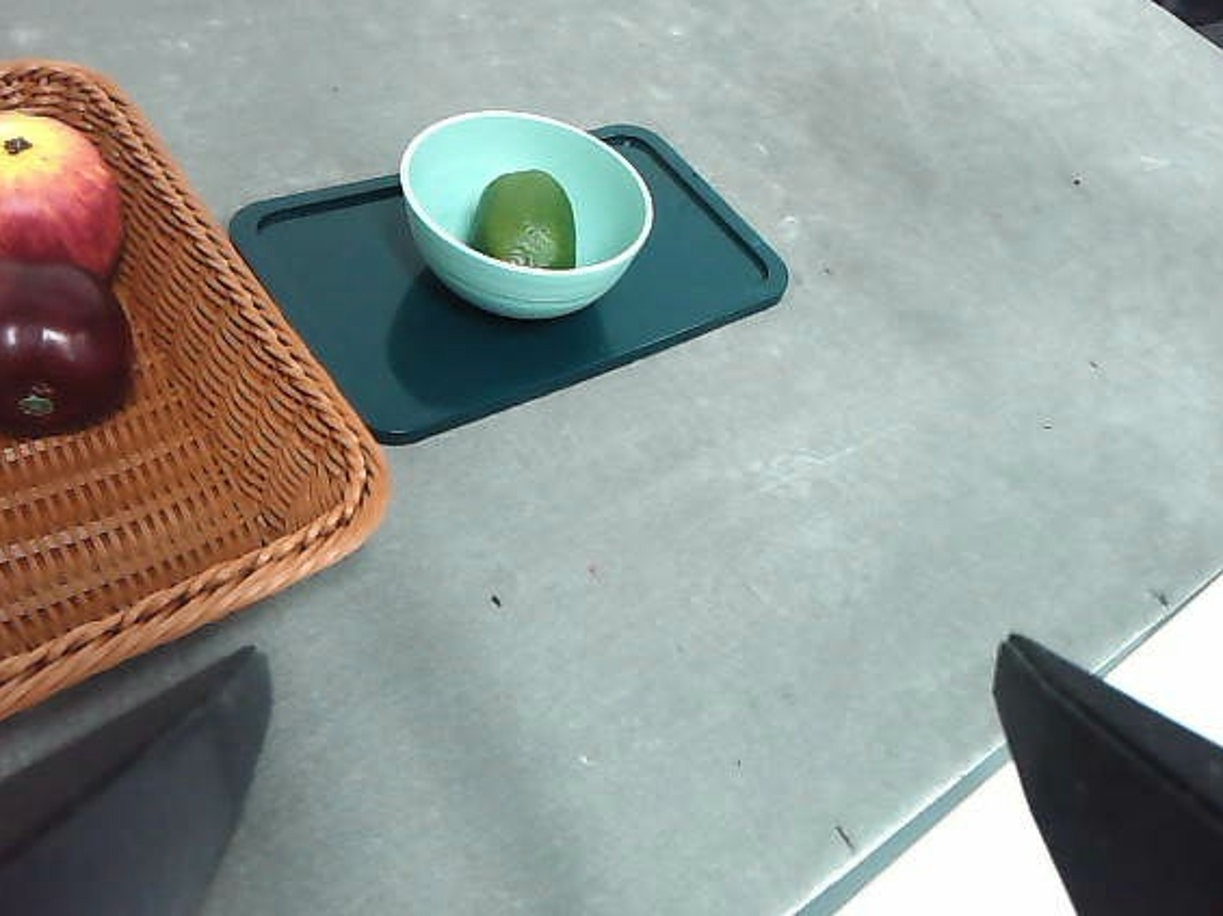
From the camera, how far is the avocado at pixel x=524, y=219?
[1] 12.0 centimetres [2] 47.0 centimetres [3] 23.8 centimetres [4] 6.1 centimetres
2
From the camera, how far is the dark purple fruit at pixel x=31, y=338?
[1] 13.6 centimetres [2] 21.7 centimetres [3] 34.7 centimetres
3
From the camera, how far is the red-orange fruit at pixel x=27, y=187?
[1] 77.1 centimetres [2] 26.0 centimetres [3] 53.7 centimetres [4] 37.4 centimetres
4
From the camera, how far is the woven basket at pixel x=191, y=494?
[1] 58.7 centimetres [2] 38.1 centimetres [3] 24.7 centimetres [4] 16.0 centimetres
2
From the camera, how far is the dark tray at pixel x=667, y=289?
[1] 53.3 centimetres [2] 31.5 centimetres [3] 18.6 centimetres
1
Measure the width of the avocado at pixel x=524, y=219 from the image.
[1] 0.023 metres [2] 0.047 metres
2
